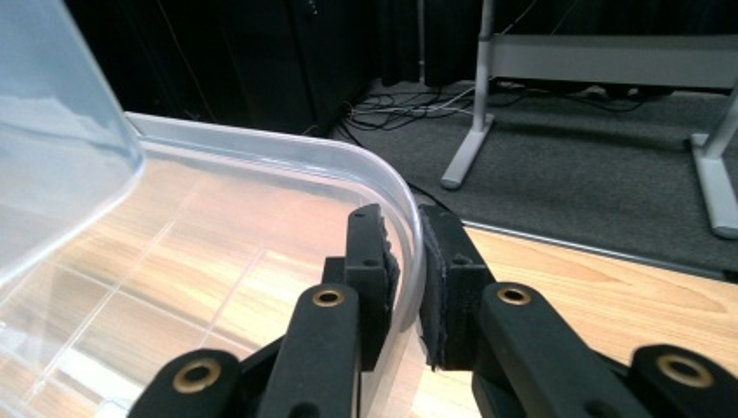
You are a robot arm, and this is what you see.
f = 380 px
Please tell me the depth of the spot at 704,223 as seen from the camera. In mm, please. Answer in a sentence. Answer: The distance between the lens and the spot at 704,223 is 1081 millimeters.
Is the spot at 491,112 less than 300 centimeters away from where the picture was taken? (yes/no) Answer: Yes
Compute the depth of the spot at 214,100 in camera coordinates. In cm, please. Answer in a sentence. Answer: The spot at 214,100 has a depth from the camera of 135.1 centimeters.
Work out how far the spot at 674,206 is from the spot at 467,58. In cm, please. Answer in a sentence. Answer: The segment joining the spot at 674,206 and the spot at 467,58 has a length of 105.6 centimeters.
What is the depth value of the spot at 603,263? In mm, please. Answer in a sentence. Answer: The z-distance from the camera to the spot at 603,263 is 239 millimeters.
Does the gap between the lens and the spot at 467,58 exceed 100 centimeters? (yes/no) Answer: Yes
